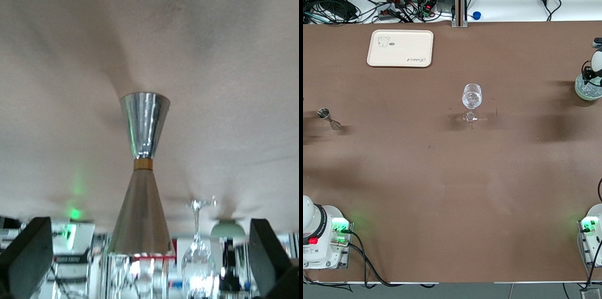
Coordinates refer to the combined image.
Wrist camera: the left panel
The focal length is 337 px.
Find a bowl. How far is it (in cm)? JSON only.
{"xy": [227, 229], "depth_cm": 121.7}
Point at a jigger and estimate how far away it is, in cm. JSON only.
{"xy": [141, 177], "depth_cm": 24.8}
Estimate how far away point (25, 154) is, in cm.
41.0
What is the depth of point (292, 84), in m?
0.242
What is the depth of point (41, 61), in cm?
21.3
